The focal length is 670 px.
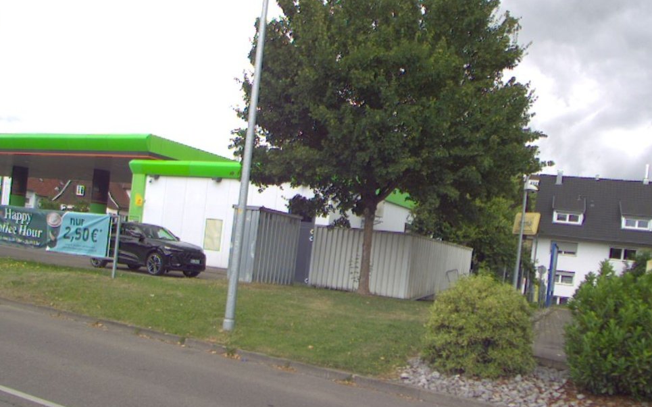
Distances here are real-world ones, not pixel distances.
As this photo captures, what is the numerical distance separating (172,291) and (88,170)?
2674 cm

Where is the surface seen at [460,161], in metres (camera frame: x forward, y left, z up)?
(14.97, -2.97, 0.87)

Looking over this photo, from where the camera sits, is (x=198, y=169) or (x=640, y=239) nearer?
(x=198, y=169)

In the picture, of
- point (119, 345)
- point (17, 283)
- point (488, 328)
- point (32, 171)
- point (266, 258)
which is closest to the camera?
point (488, 328)

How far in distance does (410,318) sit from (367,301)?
6.05 feet

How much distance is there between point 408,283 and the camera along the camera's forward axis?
18.8 meters

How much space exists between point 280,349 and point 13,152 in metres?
29.5

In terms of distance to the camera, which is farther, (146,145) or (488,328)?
(146,145)

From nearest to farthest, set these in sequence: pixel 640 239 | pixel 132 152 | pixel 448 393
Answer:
pixel 448 393 < pixel 132 152 < pixel 640 239

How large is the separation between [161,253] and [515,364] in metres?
15.0

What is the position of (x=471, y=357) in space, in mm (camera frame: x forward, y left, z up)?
(8936, -1976, -2016)

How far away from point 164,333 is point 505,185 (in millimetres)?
8497

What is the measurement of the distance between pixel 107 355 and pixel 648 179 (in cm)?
6632

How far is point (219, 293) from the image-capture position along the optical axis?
14218mm

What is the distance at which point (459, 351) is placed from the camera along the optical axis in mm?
9026

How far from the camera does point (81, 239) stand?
52.6ft

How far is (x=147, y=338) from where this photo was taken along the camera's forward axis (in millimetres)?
10695

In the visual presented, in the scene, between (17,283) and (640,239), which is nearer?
(17,283)

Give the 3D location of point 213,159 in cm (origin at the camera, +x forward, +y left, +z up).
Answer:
(3287, 551, 202)

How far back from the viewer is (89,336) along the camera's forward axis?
1022cm

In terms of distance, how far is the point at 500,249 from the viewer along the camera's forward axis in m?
25.2

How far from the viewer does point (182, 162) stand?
28210 millimetres

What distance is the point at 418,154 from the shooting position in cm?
1473
